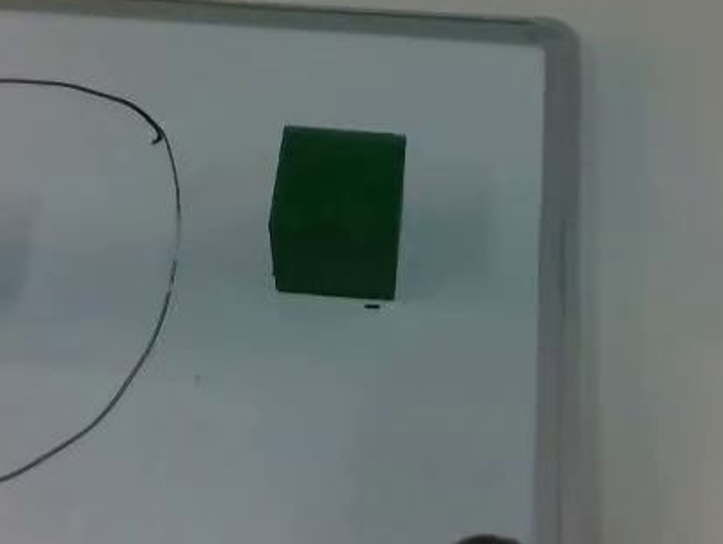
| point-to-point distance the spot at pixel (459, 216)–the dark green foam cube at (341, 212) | 8cm |
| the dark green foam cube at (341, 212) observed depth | 42cm |
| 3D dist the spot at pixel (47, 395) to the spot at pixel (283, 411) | 9cm |
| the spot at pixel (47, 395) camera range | 43cm |
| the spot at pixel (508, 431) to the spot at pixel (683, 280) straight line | 11cm |
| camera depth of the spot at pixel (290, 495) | 41cm |
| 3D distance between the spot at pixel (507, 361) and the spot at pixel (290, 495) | 10cm |
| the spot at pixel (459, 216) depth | 48cm |
